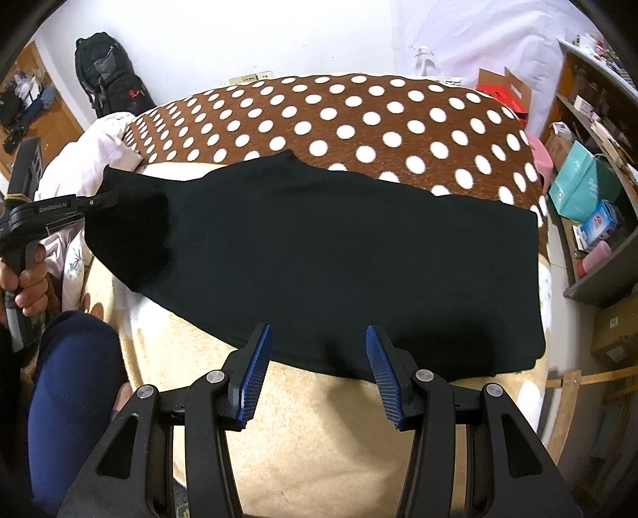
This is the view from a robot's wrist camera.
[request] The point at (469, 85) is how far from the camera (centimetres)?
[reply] 61.4 centimetres.
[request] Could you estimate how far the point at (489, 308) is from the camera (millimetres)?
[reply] 177 millimetres.
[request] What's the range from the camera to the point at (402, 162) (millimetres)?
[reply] 267 millimetres.
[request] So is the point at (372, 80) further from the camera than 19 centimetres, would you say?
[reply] Yep.
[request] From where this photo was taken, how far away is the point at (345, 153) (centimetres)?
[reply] 28.6 centimetres.
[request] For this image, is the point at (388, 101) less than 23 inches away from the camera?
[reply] Yep.
